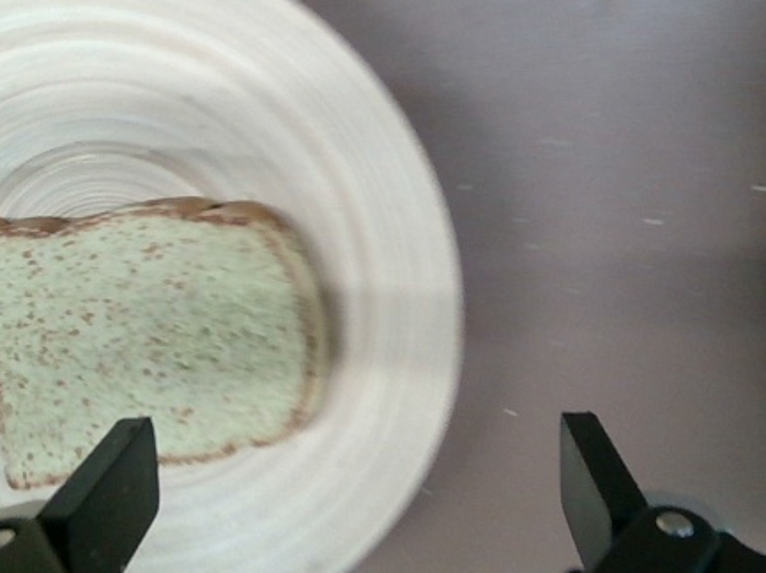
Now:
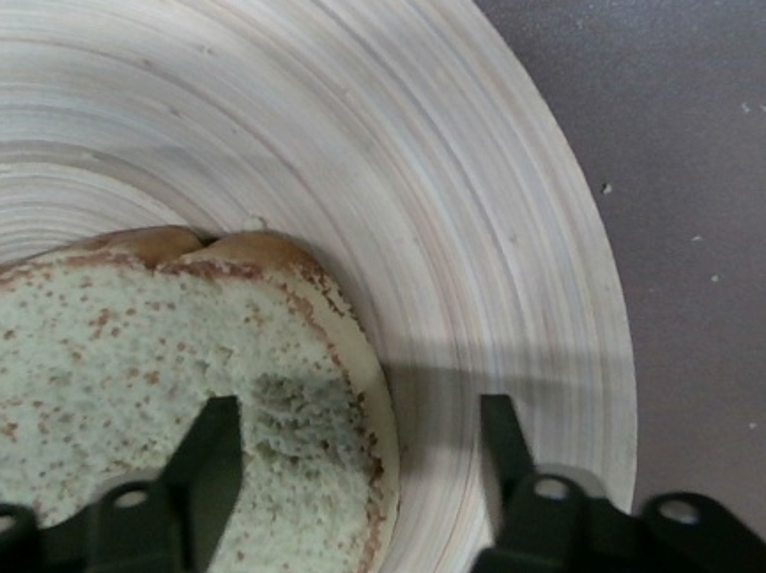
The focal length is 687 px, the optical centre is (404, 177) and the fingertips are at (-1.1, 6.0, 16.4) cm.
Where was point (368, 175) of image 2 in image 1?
[314, 169]
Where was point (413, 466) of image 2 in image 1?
[336, 353]
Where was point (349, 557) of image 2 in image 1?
[293, 399]
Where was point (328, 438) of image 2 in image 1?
[284, 324]
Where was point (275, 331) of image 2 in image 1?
[256, 257]
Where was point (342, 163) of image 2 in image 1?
[299, 162]
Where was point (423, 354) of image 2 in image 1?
[343, 279]
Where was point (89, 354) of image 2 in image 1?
[141, 270]
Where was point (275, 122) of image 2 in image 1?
[261, 136]
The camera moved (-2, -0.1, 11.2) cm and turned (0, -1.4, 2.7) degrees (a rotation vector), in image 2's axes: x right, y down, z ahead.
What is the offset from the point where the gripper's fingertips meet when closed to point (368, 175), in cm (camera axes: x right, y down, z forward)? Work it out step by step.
Same point in image 1: (314, 169)
Lens distortion: small
With the camera's turn undone = (314, 169) rotated by (0, 1.4, -2.7) degrees = (331, 173)
Parallax in x = 331 - 368 = -37 px
Pixels from centre = 331 - 404 = -73 px
Depth = (focal length * move right - pixels from centre * move ahead) / parallax = (687 * (-2) - (-73) * 11.2) / (-37) = (-1374 - (-817.6)) / (-37) = -556.4 / (-37) = 15.0 cm
Right of the camera = (x - centre x) * depth / focal length = (368 - 404) * 15.0 / 687 = -0.8 cm
Down from the camera = (y - centre y) * depth / focal length = (175 - 177) * 15.0 / 687 = 0.0 cm
From the fingertips = (right, down, depth) - fingertips = (-0.8, 0.0, 15.0) - (-1.1, 6.0, 16.4) = (0.3, -6.0, -1.4) cm
Between the fingers? no
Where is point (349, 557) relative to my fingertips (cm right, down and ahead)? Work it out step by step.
Same point in image 1: (293, 399)
Lens distortion: small
With the camera's turn undone = (293, 399) rotated by (0, 1.4, -2.7) degrees = (321, 403)
Parallax in y = 403 - 557 = -154 px
Pixels from centre = 403 - 177 = 226 px
Depth = (focal length * move down - pixels from centre * move ahead) / parallax = (687 * (-0.1) - 226 * 11.2) / (-154) = (-68.7 - 2531.2) / (-154) = -2599.9 / (-154) = 16.9 cm
Right of the camera ~ -1.4 cm
Down from the camera ~ 9.5 cm
From the fingertips = (right, down, depth) - fingertips = (-1.4, 9.5, 16.9) - (-1.1, 6.0, 16.4) = (-0.3, 3.5, 0.5) cm
Between the fingers? no
